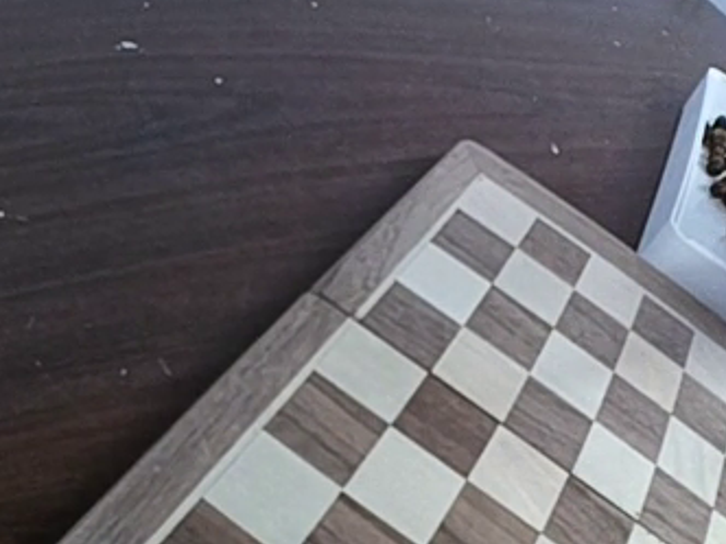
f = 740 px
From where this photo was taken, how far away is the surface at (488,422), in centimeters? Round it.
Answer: 25 cm
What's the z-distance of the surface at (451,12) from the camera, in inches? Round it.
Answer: 20 in
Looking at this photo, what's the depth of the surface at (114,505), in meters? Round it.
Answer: 0.19 m
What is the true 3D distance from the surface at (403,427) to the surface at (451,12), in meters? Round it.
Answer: 0.37 m
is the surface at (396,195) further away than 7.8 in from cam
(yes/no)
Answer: yes
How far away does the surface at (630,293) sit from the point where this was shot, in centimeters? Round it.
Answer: 32 cm
